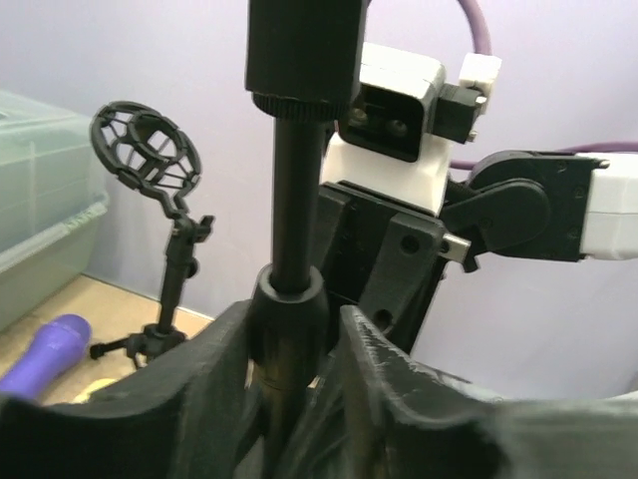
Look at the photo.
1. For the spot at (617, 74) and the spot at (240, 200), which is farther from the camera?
the spot at (240, 200)
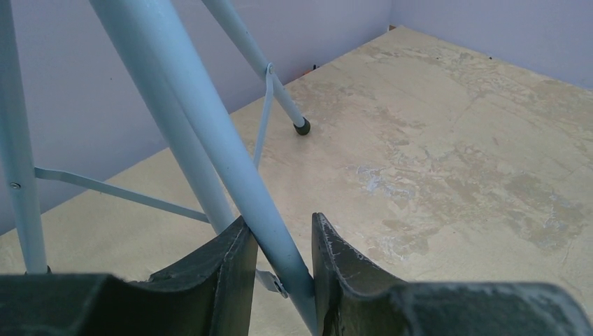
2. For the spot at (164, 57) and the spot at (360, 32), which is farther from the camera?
the spot at (360, 32)
